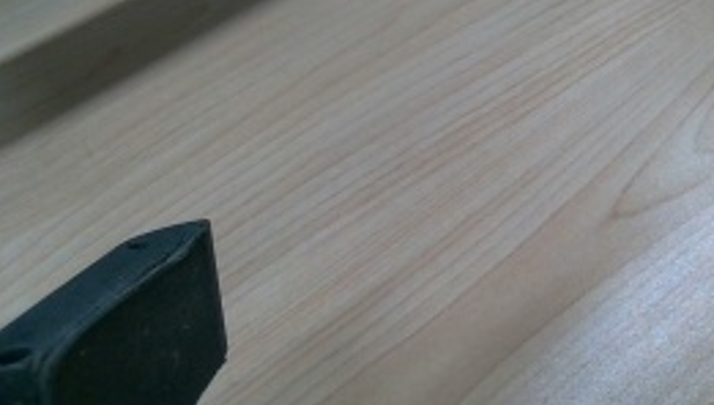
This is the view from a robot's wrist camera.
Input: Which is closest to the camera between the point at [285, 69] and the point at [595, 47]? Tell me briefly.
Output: Going with the point at [595, 47].
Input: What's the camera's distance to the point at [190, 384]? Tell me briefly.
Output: Somewhere near 8.7 cm.
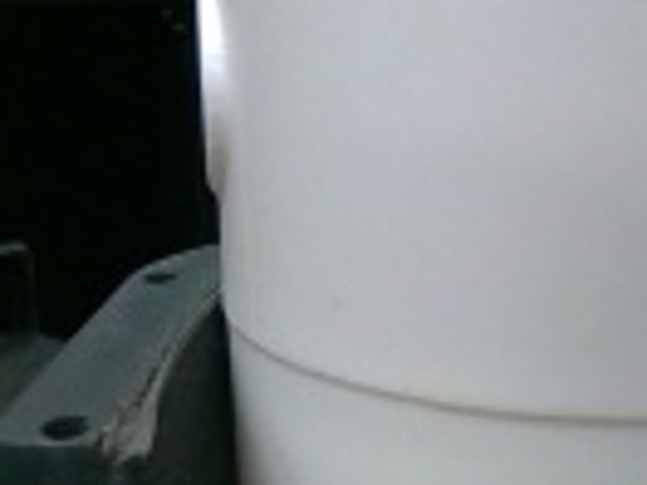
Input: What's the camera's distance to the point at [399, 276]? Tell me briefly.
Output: Somewhere near 6.6 cm.
